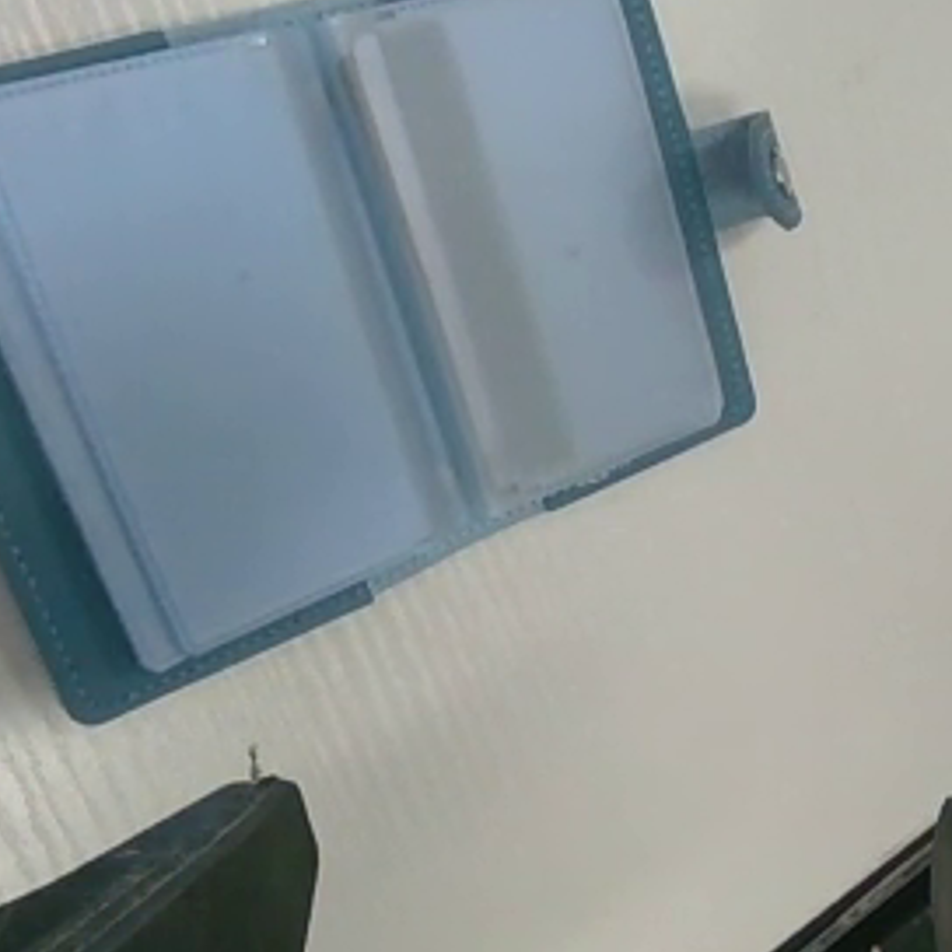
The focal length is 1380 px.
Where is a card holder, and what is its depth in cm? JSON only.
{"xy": [344, 281], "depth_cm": 24.6}
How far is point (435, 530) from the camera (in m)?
0.26
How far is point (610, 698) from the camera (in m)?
0.30
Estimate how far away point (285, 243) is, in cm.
23.8
